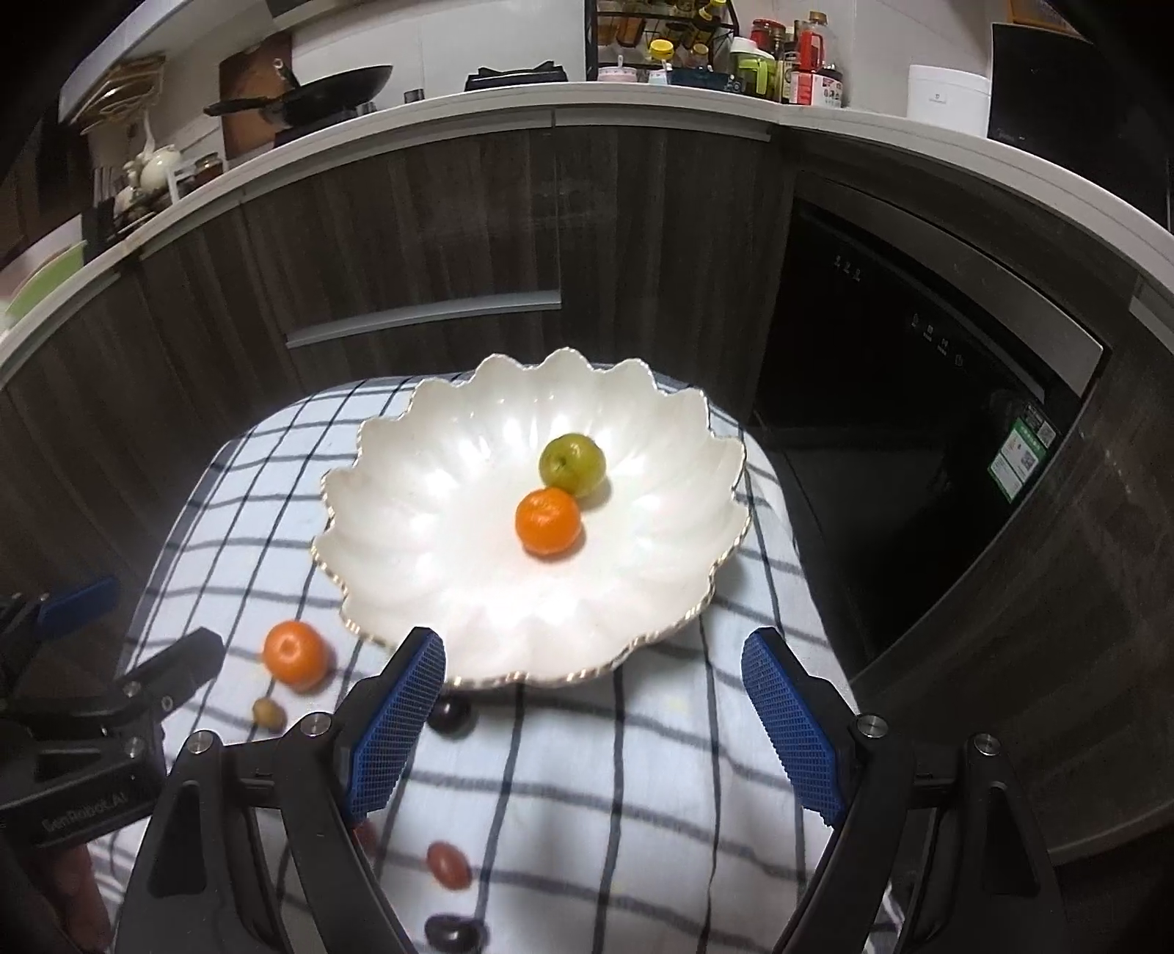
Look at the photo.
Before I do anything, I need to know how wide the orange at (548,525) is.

The width of the orange at (548,525) is 4.3 centimetres.

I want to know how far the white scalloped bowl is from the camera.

The white scalloped bowl is at a depth of 31.4 centimetres.

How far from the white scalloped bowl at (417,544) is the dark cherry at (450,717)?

In the real scene, the dark cherry at (450,717) and the white scalloped bowl at (417,544) are separated by 13.7 centimetres, point to point.

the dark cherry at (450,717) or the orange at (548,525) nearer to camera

Measured from the camera, the closer of the dark cherry at (450,717) and the orange at (548,525) is the dark cherry.

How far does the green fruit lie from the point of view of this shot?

The estimated depth of the green fruit from the camera is 30.9 centimetres.

